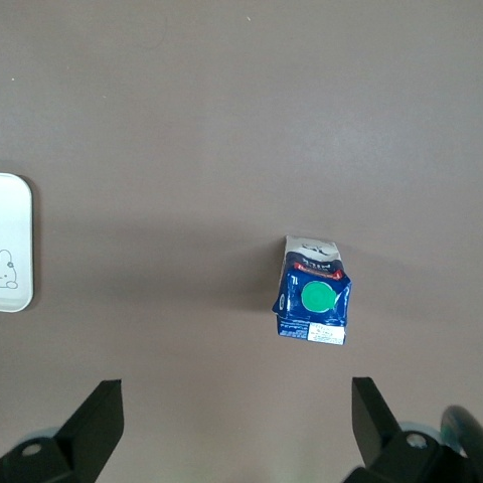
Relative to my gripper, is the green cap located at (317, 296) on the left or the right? Right
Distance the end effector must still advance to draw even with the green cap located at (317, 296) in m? 0.239 m
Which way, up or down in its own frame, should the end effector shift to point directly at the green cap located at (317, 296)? Down
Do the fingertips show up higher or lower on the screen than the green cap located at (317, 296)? Lower
